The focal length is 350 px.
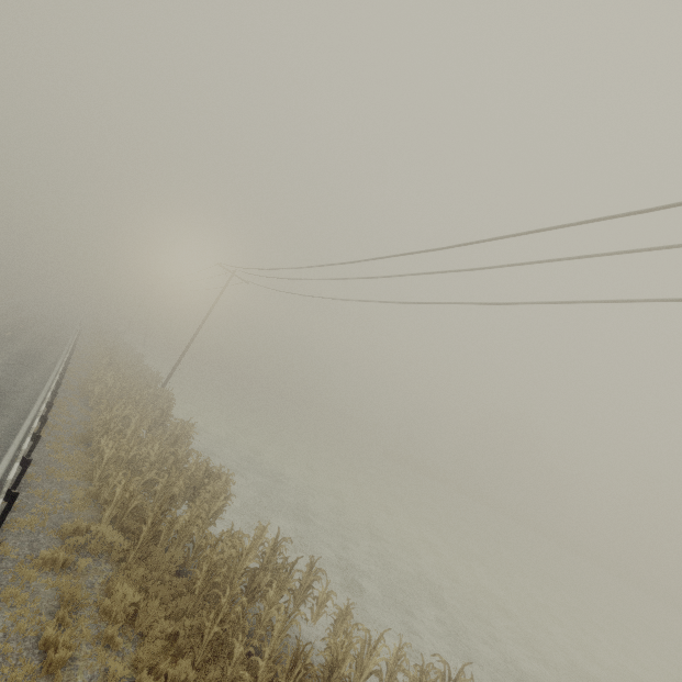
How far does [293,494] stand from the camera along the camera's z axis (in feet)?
70.3

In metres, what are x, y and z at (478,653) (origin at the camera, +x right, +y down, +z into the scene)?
(5.19, 11.89, 13.14)

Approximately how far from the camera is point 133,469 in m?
14.1

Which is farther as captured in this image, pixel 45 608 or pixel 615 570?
pixel 615 570

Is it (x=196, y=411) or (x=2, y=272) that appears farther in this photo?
(x=2, y=272)

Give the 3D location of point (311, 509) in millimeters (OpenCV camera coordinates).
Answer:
(-1743, 9892, 20404)

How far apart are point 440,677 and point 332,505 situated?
15.8 m

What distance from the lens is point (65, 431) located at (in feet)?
49.6

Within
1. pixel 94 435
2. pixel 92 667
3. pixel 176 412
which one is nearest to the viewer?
pixel 92 667

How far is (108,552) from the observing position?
30.1ft

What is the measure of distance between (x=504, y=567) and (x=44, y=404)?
32751mm

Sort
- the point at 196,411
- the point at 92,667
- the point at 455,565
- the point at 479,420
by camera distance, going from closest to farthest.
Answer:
the point at 92,667 < the point at 455,565 < the point at 196,411 < the point at 479,420

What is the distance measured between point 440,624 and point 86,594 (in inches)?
520

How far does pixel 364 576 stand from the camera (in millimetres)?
15192

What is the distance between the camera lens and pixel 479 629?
15122 millimetres

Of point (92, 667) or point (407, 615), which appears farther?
point (407, 615)

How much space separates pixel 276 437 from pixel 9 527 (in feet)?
100.0
